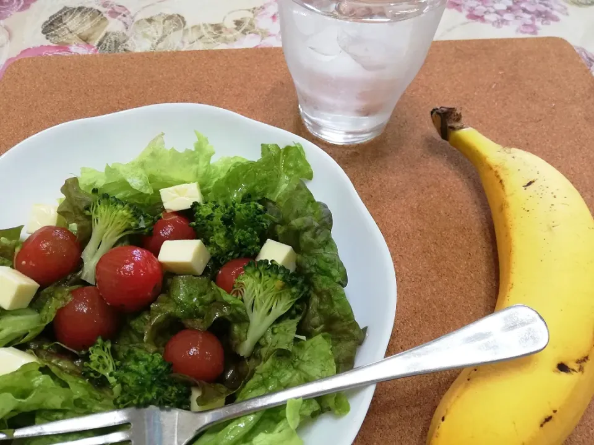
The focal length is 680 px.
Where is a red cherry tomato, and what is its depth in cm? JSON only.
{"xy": [129, 277], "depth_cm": 26.0}
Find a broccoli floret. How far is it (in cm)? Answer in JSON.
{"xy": [135, 377], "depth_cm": 23.6}
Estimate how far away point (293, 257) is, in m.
0.28
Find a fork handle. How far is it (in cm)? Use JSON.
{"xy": [419, 359], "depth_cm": 23.6}
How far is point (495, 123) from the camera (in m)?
0.38
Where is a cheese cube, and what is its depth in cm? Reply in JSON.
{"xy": [184, 256], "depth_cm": 27.2}
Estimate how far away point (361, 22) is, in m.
0.31
